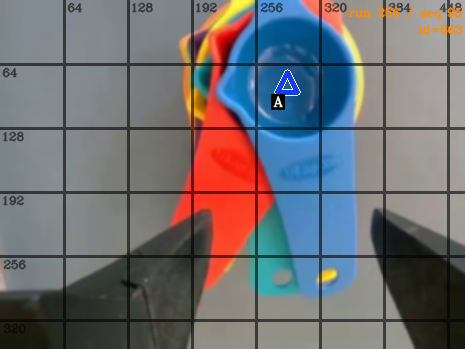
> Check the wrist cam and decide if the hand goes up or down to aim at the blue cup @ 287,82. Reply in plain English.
Going by the hand-eye camera, the hand must shift toward the blue cup @ 287,82 up.
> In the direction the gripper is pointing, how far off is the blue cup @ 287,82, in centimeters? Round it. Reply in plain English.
Depth-wise, along the approach, the blue cup @ 287,82 lies in front of the fingers by 6 cm.
